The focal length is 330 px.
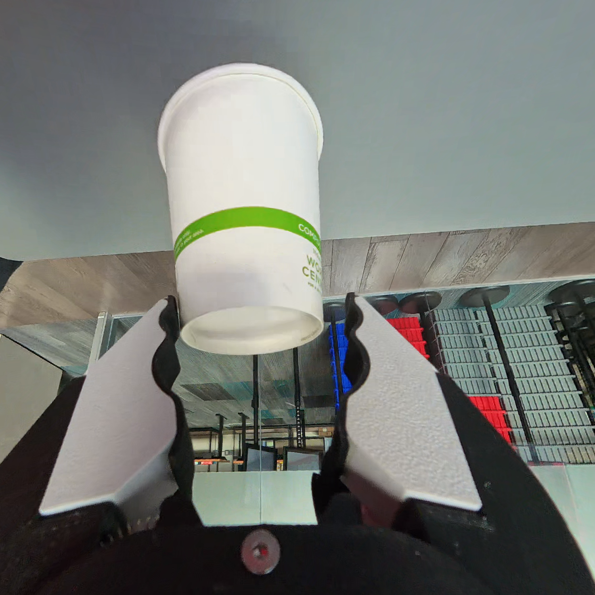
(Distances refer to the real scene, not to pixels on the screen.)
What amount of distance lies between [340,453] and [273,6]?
168mm

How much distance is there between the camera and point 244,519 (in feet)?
4.623

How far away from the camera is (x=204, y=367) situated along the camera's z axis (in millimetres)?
3017

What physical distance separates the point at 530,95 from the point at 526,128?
2.1 cm

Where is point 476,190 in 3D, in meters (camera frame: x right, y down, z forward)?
(0.119, -0.070, 0.242)

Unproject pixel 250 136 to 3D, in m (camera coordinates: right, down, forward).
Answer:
(-0.019, -0.061, 0.130)

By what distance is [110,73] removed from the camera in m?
0.154

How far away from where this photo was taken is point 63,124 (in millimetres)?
171

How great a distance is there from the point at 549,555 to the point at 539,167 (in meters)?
0.240

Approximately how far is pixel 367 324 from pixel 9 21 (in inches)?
7.44

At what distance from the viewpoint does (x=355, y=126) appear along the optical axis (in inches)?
7.55

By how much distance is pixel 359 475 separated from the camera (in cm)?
6.8

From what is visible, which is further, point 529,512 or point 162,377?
point 162,377

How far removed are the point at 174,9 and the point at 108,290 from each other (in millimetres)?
1851

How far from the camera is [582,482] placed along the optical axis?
1.453 meters

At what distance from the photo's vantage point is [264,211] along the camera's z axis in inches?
4.95

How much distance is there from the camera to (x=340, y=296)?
1955 millimetres

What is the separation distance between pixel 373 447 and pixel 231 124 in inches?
4.87

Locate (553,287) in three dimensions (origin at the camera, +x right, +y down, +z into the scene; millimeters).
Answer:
(1430, -37, 2018)
